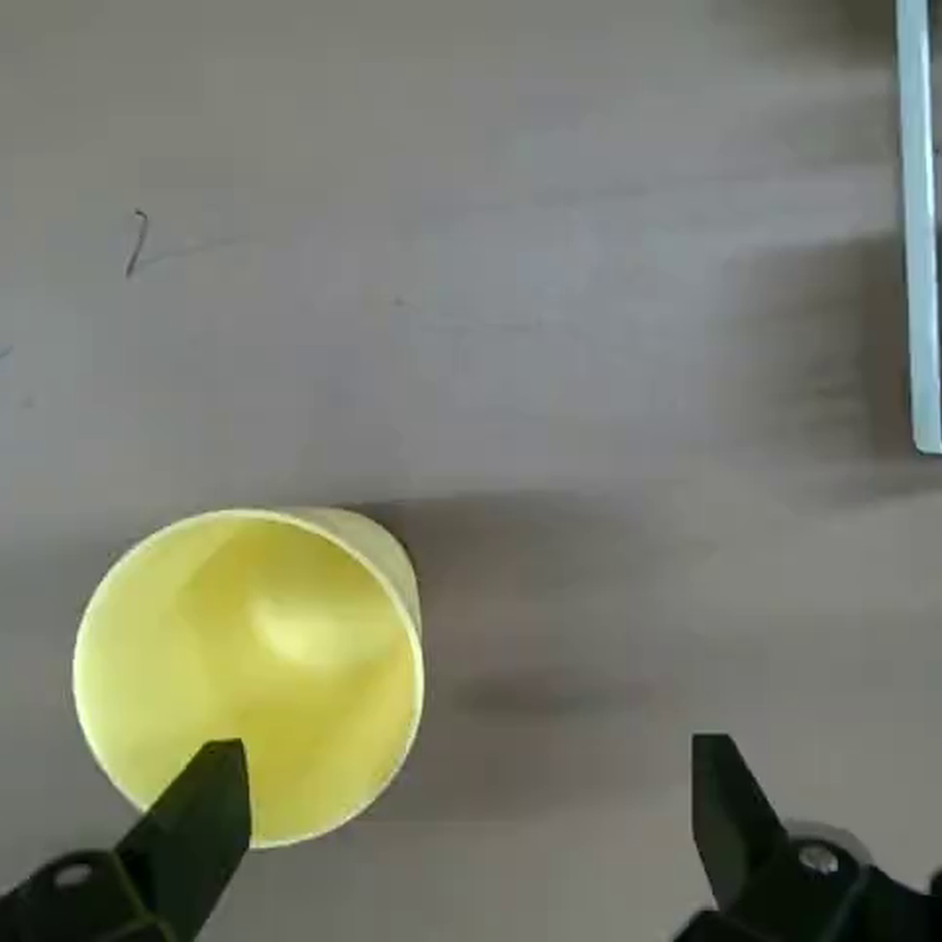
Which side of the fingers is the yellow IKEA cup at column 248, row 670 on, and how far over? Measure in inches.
left: 2.8 in
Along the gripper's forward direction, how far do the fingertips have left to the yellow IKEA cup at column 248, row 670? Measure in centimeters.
6.6 cm
